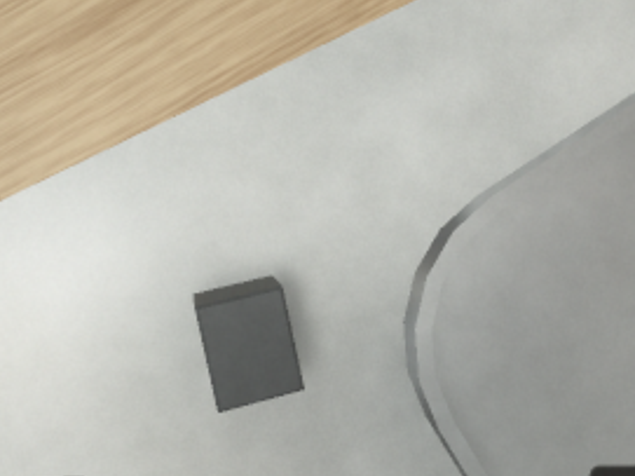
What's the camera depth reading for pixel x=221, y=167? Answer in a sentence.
The depth is 259 millimetres.
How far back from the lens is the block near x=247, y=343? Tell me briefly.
234 millimetres, roughly.
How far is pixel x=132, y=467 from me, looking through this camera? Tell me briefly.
Around 261 millimetres.
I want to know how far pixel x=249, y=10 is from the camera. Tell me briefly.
257 millimetres or so.
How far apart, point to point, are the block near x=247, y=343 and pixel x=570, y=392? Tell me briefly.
Approximately 119 millimetres.
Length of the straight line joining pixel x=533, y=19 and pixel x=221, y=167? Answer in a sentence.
That's roughly 118 millimetres.
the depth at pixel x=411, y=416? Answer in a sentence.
It's 274 millimetres away.
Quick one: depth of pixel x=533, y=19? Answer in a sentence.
It's about 272 millimetres away.
